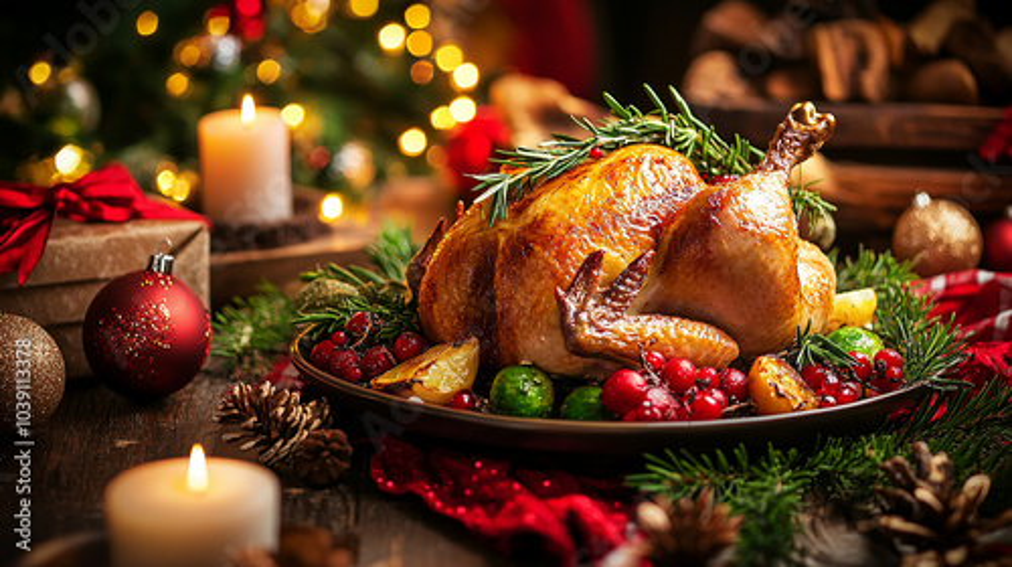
The true width of the pine cone seen at (272, 420) is 1.9 in.
The true width of the red christmas bauble with glitter seen at (146, 333) is 3.5 in.
The true width of the lit candle seen at (245, 165) is 3.2 in.
In the real world, the longest dimension of the lit candle seen at (245, 165) is about 4.5 in.
The scene depth at the rosemary sprig seen at (614, 138) is 39.4 in.
